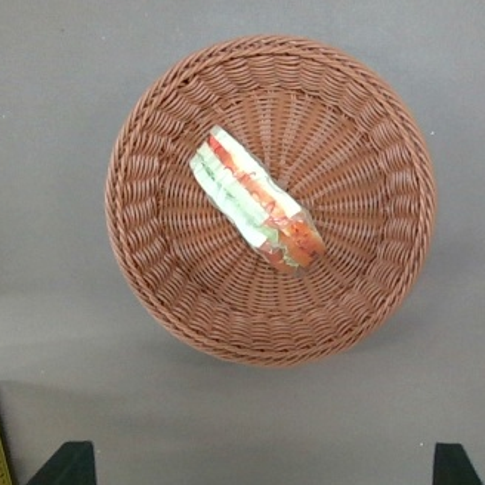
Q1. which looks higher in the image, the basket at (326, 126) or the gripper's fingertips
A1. the basket at (326, 126)

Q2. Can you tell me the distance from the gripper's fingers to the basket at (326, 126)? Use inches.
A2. 16.4 inches

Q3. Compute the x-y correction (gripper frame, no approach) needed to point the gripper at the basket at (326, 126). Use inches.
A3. 1.1 inches right / 4.7 inches up

